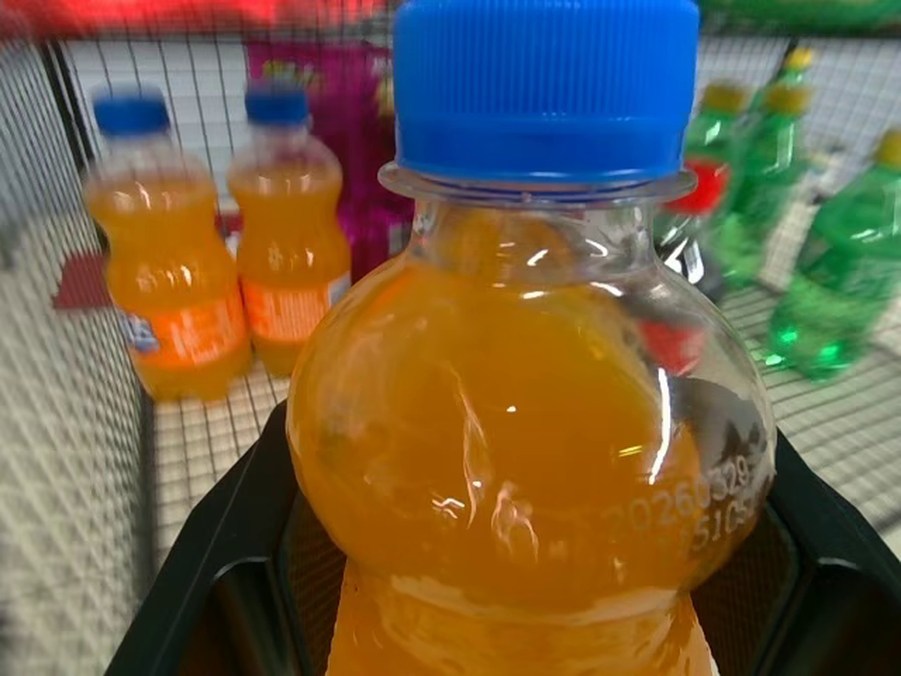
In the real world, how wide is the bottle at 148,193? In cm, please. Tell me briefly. The width of the bottle at 148,193 is 5.5cm.
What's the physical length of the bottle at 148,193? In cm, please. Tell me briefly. The actual length of the bottle at 148,193 is close to 16.1cm.
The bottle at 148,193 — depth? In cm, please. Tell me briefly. In camera coordinates, the bottle at 148,193 has a depth of 25.8cm.
